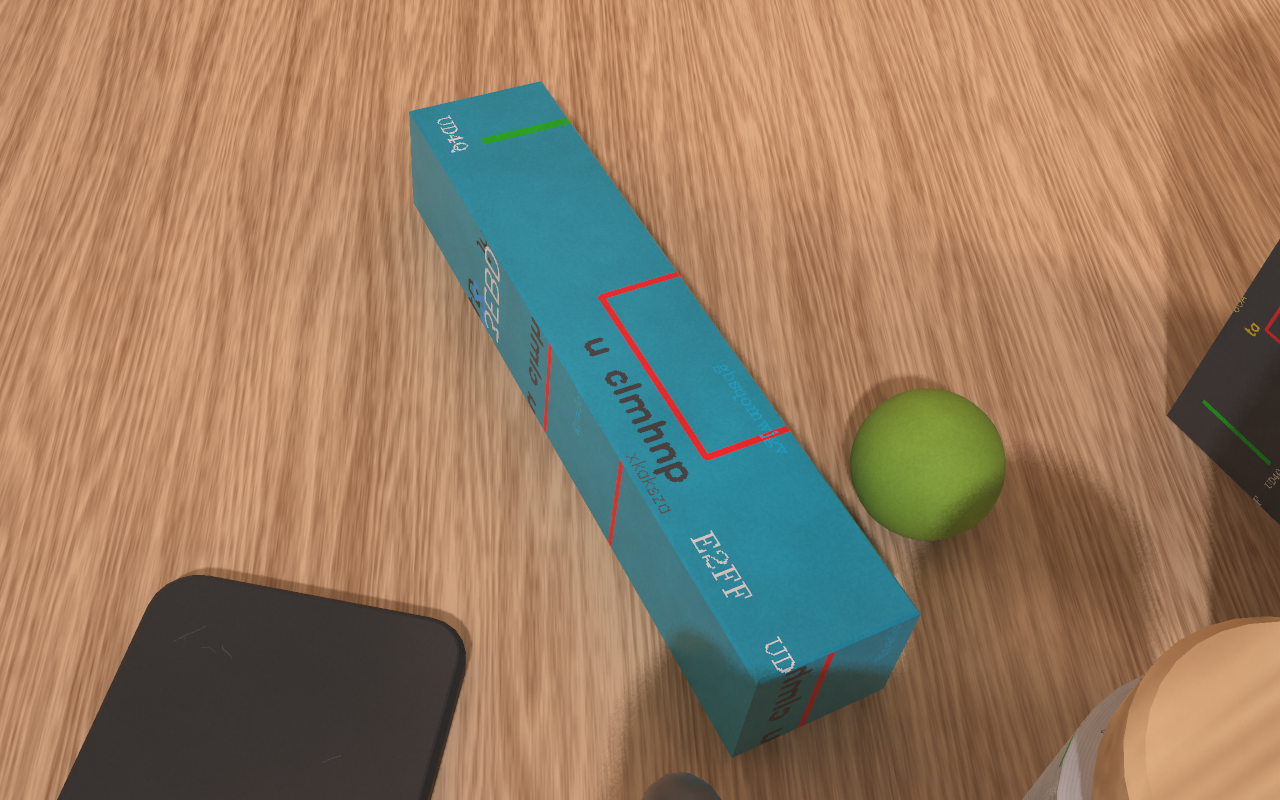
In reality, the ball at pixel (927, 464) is 4 centimeters wide.
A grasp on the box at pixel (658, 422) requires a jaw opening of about 6 centimeters.
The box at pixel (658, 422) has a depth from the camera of 32 centimeters.
